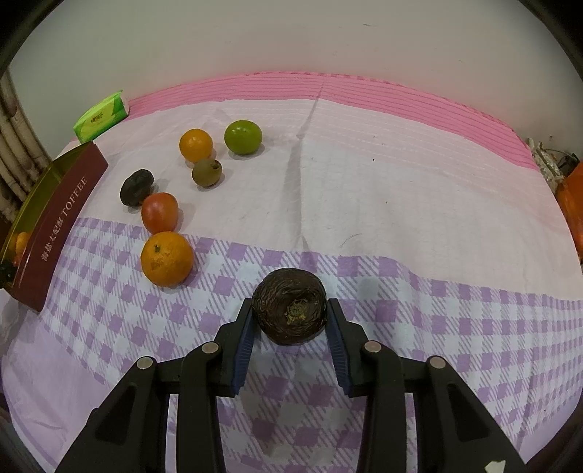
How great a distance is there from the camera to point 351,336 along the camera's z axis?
0.086 metres

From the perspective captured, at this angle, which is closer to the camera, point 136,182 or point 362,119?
point 136,182

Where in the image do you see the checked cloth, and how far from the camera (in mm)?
(400, 298), 121 mm

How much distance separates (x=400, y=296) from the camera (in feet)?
0.400

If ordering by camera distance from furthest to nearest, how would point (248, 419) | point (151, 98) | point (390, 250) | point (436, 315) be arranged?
point (151, 98) > point (390, 250) > point (436, 315) > point (248, 419)

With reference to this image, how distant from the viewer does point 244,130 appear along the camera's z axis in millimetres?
185

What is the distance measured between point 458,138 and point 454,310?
266 millimetres

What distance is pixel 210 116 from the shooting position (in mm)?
262

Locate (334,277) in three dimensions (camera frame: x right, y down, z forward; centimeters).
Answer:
(2.6, 1.9, 13.6)

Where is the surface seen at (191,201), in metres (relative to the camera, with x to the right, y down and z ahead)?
(-0.088, -0.039, 0.180)

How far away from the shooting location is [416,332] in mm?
114

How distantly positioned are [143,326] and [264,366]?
90 millimetres

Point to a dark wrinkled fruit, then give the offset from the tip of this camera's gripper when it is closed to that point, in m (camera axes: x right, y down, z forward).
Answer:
(289, 309), offset (-0.002, -0.005, -0.020)

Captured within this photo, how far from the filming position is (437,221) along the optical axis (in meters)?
0.161

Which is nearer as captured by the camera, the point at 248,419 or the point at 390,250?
the point at 248,419

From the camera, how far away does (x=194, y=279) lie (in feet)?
0.468

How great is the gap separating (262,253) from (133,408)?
0.399 ft

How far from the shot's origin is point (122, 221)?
0.569 feet

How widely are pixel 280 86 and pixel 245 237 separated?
29.8 centimetres
